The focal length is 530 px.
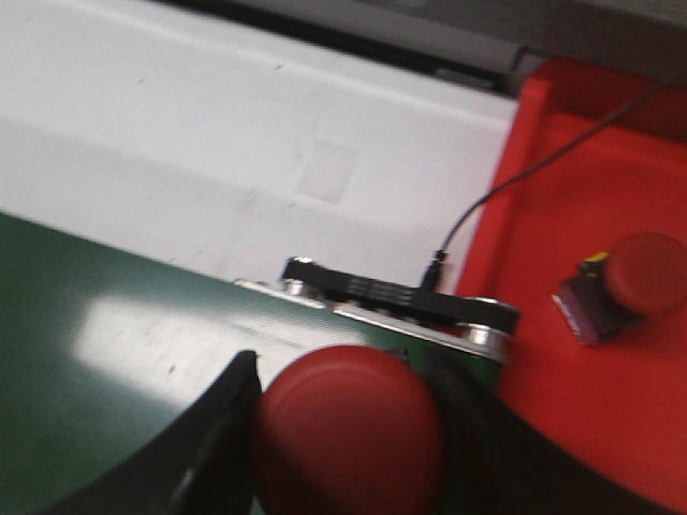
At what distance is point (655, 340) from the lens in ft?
0.947

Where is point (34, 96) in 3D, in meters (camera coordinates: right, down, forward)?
(-0.213, -0.104, 0.373)

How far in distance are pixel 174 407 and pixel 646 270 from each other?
0.210m

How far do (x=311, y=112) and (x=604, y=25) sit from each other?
178mm

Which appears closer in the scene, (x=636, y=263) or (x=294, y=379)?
(x=294, y=379)

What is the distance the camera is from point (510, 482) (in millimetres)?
67

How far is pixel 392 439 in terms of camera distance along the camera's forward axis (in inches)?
3.57

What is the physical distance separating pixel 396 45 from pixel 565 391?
24.4cm

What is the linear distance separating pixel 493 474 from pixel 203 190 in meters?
0.298

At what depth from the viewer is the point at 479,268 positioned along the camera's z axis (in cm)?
27.7

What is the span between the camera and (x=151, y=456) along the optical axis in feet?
0.242

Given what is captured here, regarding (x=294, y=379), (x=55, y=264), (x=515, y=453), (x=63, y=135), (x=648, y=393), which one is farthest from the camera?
(x=63, y=135)

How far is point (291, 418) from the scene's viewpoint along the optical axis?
3.71 inches

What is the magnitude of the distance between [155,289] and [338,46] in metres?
0.225

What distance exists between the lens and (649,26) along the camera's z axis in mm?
258

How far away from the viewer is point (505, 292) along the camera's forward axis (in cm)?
30.3

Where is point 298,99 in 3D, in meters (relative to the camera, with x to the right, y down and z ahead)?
(-0.028, -0.100, 0.362)

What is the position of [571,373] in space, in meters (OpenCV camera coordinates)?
(0.124, 0.069, 0.284)

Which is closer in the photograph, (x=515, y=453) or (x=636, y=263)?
(x=515, y=453)

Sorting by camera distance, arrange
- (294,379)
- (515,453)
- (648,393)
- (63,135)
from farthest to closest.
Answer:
(63,135)
(648,393)
(294,379)
(515,453)

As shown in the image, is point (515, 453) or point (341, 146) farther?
point (341, 146)

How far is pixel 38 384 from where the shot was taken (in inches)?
9.19

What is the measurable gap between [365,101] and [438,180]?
0.076 metres
